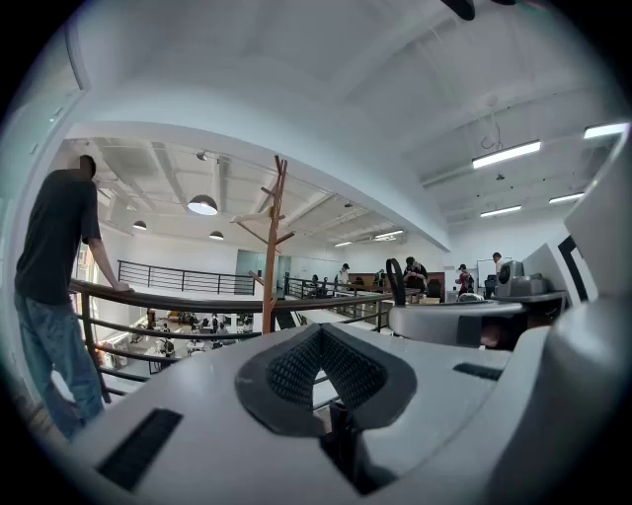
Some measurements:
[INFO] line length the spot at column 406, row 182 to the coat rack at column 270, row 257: 3.2 m
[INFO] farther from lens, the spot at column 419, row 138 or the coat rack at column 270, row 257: the spot at column 419, row 138
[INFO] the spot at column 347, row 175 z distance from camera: 1.6 m
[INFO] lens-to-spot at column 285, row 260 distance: 7.2 m
